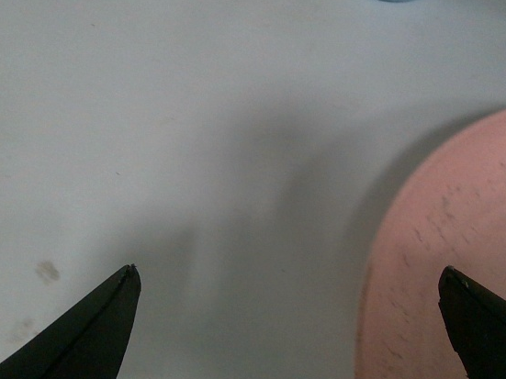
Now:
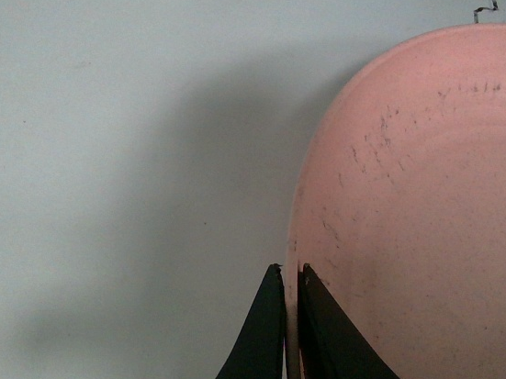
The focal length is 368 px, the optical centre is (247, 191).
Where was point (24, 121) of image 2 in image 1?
[104, 182]
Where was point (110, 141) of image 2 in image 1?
[180, 201]
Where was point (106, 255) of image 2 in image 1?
[179, 309]
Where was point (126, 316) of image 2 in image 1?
[198, 367]
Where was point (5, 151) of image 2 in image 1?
[88, 210]
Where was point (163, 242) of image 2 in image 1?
[230, 298]
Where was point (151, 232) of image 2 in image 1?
[218, 288]
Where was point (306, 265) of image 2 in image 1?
on the gripper
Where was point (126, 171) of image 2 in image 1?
[194, 229]
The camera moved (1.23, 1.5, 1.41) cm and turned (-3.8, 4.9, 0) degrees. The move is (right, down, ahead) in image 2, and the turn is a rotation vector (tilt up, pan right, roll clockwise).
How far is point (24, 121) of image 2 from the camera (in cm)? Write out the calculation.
Match in image 1: (104, 182)
Lens distortion: small
With the camera's turn undone = (104, 182) rotated by (3.8, -4.9, 0) degrees = (66, 157)
Disparity in x = 66 - 24 = 42 px
Pixels from centre = 66 - 247 = -181 px
Depth = (focal length * move right - pixels from centre * move ahead) / disparity = (368 * 1.23 - (-181) * 1.41) / 42 = (452.64 - (-255.21)) / 42 = 707.85 / 42 = 16.9 cm
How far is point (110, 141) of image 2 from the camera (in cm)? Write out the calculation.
Match in image 1: (180, 201)
Lens distortion: small
With the camera's turn undone = (180, 201) rotated by (3.8, -4.9, 0) degrees = (147, 177)
Disparity in x = 147 - 110 = 37 px
Pixels from centre = 147 - 247 = -100 px
Depth = (focal length * move right - pixels from centre * move ahead) / disparity = (368 * 1.23 - (-100) * 1.41) / 37 = (452.64 - (-141)) / 37 = 593.64 / 37 = 16.0 cm
